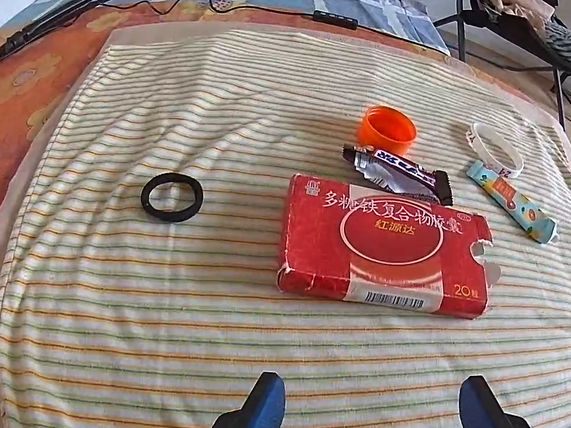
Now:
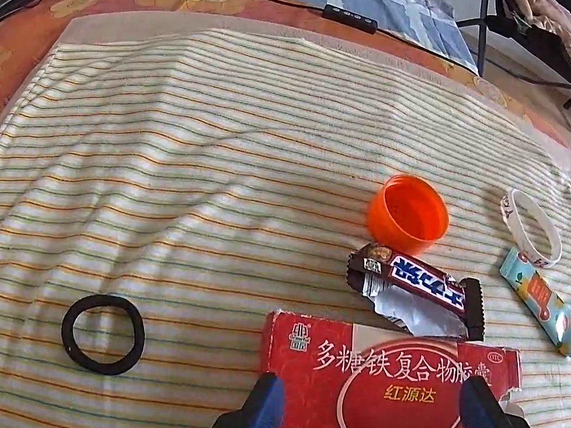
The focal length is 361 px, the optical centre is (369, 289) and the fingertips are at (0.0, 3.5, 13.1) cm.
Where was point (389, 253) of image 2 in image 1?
[373, 148]
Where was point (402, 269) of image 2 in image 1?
[383, 156]
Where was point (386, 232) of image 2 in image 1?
[370, 139]
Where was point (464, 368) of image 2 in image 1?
[437, 218]
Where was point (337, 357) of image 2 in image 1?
[339, 200]
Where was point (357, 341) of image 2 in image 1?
[353, 194]
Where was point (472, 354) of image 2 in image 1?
[443, 212]
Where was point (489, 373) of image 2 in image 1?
[459, 226]
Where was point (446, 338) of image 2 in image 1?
[420, 198]
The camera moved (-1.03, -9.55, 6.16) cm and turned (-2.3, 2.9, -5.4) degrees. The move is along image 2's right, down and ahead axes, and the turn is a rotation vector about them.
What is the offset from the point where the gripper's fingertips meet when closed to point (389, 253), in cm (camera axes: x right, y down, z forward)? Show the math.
In image 1: (373, 148)
Lens distortion: too large to triangulate
Depth by eye: about 18.6 cm
Right of the camera = (x - centre x) * depth / focal length = (389 - 369) * 18.6 / 361 = 1.0 cm
Down from the camera = (y - centre y) * depth / focal length = (253 - 289) * 18.6 / 361 = -1.9 cm
Offset = (right, down, depth) - fingertips = (1.0, -1.9, 18.6) - (0.0, 3.5, 13.1) = (1.0, -5.4, 5.5) cm
If I closed now, would that point be between the fingertips? no
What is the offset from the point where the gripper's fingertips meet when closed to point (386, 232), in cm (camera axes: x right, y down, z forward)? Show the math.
In image 1: (370, 139)
Lens distortion: too large to triangulate
Depth by eye: about 19.8 cm
Right of the camera = (x - centre x) * depth / focal length = (386 - 369) * 19.8 / 361 = 0.9 cm
Down from the camera = (y - centre y) * depth / focal length = (232 - 289) * 19.8 / 361 = -3.1 cm
Offset = (right, down, depth) - fingertips = (0.9, -3.1, 19.8) - (0.0, 3.5, 13.1) = (0.9, -6.6, 6.7) cm
If I closed now, would that point be between the fingertips? no
